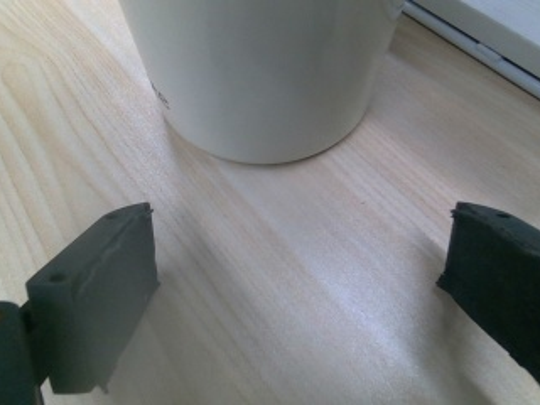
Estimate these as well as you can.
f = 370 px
distance camera to pixel (x=183, y=274): 10.3 cm.
pixel (x=299, y=299) or pixel (x=473, y=86) farther away: Pixel (x=473, y=86).
camera depth of pixel (x=2, y=269): 10.4 cm.
depth of pixel (x=345, y=302): 9.9 cm.
depth to pixel (x=172, y=286): 10.2 cm.
3D distance between pixel (x=183, y=274) and pixel (x=299, y=299): 3.3 cm.
range to pixel (x=58, y=247): 10.7 cm.
